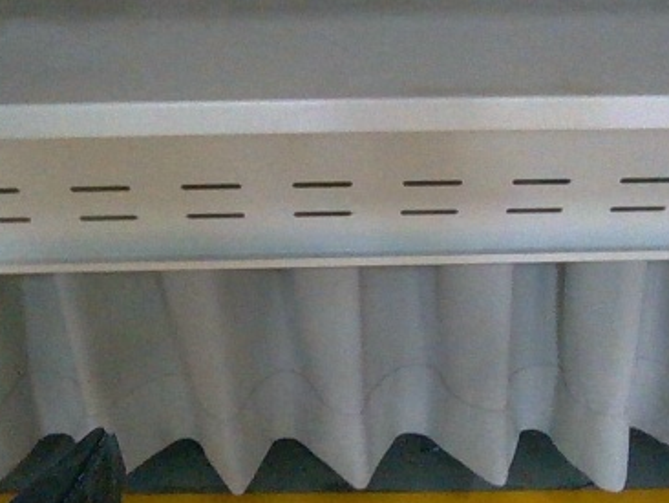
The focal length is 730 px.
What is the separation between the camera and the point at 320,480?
796 mm

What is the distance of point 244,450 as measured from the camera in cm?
74.4

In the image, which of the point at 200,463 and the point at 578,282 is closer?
the point at 578,282

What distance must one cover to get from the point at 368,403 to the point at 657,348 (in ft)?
0.999

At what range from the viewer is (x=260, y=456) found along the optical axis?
2.446 feet

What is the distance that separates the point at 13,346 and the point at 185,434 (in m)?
0.208

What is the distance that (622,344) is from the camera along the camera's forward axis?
2.337 ft

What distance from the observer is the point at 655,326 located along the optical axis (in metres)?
0.737

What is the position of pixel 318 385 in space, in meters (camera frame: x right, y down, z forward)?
(-0.016, 0.140, 0.760)

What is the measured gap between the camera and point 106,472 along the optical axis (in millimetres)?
93

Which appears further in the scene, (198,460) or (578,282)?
(198,460)

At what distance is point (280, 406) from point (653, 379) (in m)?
0.395

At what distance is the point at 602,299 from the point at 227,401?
1.279 ft

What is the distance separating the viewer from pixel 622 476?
2.380 ft

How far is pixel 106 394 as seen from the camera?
773 mm

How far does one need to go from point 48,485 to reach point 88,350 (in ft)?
2.277

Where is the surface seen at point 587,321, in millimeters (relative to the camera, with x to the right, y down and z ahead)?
(247, 68, 712)

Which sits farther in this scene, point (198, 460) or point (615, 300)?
point (198, 460)

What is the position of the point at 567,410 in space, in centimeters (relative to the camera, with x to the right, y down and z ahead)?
(25.1, 17.1, 78.2)

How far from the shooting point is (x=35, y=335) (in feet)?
2.598

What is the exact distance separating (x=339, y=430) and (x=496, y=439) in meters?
0.164
